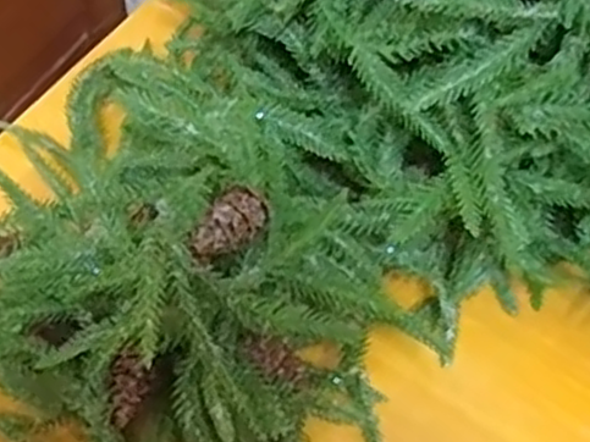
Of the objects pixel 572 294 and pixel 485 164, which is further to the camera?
pixel 572 294

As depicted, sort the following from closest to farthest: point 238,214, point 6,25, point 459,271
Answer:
1. point 238,214
2. point 459,271
3. point 6,25

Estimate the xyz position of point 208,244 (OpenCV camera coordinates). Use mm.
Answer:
(-34, 9, 329)

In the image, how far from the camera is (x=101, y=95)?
45.1 cm

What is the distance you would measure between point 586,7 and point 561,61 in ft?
0.075

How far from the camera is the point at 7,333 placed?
0.356m

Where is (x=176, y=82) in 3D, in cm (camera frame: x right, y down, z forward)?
(-6.0, -7.0, 43.1)

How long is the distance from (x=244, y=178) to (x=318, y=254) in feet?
0.153

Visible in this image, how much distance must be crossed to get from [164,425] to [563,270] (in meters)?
0.227

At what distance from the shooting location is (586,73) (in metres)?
0.366

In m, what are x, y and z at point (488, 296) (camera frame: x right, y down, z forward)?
(0.100, 0.039, 0.443)

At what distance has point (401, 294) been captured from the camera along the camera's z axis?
0.434m

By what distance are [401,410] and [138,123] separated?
7.54 inches

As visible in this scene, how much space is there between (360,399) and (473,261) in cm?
8.8

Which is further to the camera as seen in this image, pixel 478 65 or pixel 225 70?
pixel 225 70

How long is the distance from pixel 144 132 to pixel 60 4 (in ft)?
1.928

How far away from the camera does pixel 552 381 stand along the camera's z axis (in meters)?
0.423

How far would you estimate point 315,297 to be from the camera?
0.348m

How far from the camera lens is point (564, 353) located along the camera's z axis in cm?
42.9

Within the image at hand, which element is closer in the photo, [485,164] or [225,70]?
[485,164]

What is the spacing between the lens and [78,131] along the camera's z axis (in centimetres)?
45.3

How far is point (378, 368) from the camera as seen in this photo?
0.429 metres

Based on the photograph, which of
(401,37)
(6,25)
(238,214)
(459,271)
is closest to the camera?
(238,214)
